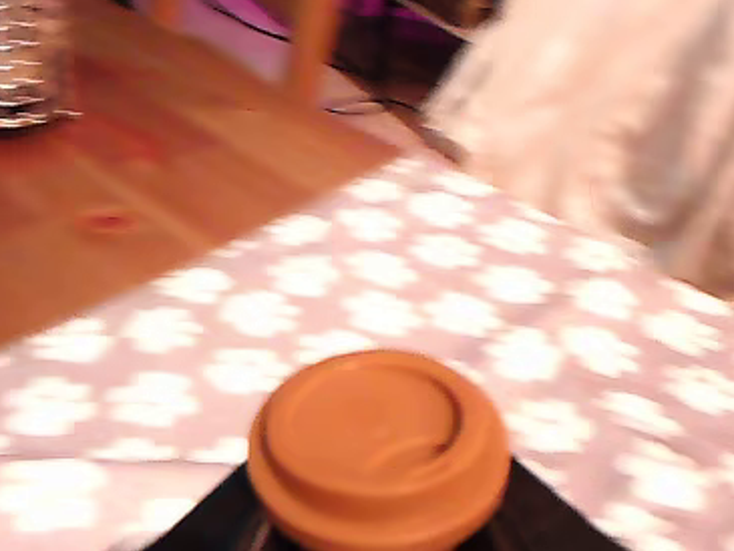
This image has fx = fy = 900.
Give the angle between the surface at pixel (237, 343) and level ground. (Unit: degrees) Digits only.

0

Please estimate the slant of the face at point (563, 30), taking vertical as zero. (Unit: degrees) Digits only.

24

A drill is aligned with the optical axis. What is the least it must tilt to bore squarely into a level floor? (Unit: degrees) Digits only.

56

